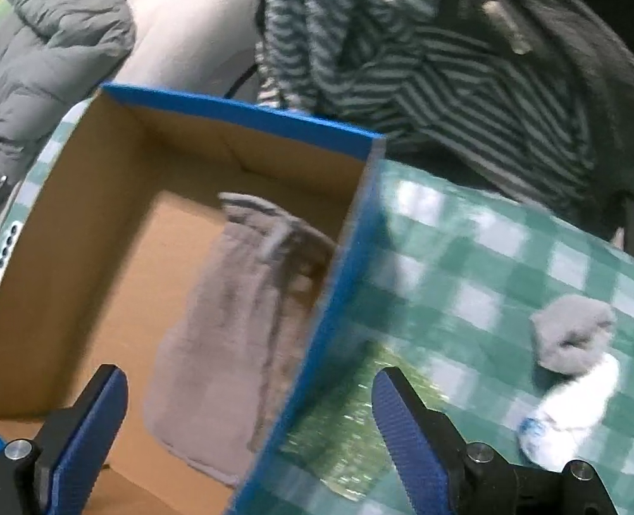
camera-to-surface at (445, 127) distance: 18.4 in
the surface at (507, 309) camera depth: 10.7 in
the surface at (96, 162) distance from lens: 11.0 in
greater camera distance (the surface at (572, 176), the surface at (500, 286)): The surface at (572, 176)
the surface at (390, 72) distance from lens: 17.0 in
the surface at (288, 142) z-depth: 9.6 in
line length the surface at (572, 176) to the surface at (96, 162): 21.2 in
